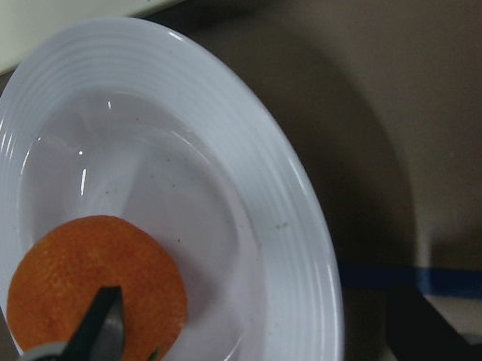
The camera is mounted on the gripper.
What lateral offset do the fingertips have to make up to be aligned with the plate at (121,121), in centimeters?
left: 5.9
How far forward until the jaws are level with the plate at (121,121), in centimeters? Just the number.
5.3
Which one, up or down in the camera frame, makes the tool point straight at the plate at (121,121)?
up
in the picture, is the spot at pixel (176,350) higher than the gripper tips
no
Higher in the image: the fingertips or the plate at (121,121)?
the plate at (121,121)
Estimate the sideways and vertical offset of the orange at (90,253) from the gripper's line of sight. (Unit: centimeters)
left: 6.4 / up: 0.9
